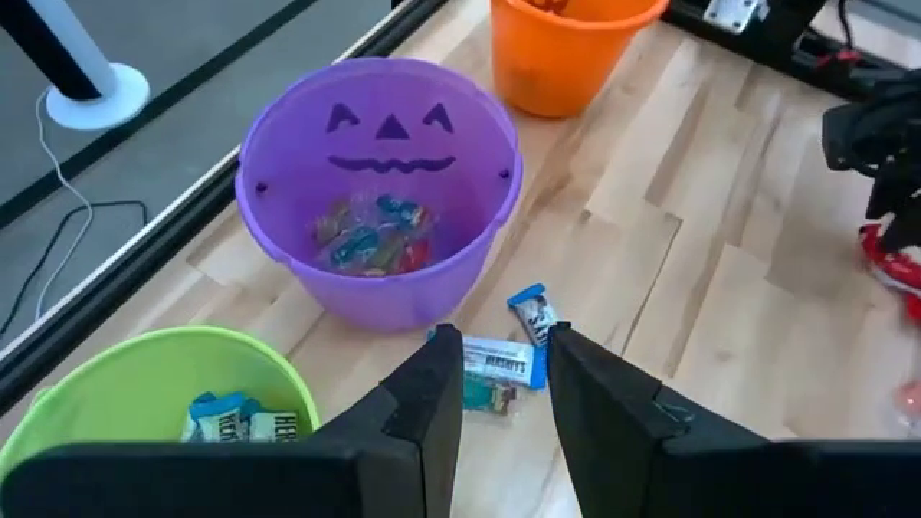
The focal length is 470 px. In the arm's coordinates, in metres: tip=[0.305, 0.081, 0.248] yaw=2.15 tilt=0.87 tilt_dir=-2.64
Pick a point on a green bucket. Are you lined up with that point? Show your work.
Green bucket: at (144, 396)
Spot straight below the gripper: (446, 468)
Gap right in the picture ≈ -0.182 m
Gap up in the picture ≈ 0.028 m
Picture right, in the arm's axes = (cos(yaw), sin(yaw)) = (cos(2.15), sin(2.15)) = (-0.547, 0.837)
Picture up, in the arm's axes = (-sin(yaw), cos(yaw)) = (-0.837, -0.547)
Move = gap right · picture right + gap up · picture up = -0.182 · (-0.547, 0.837) + 0.028 · (-0.837, -0.547) = (0.076, -0.168) m
Goal = tip + move = (0.305, 0.081) + (0.076, -0.168) = (0.381, -0.087) m
Length of the move = √(0.076² + (-0.168)²) = 0.184 m
Lined up (within 0.02 m)? 0.184 ≥ 0.02, so no
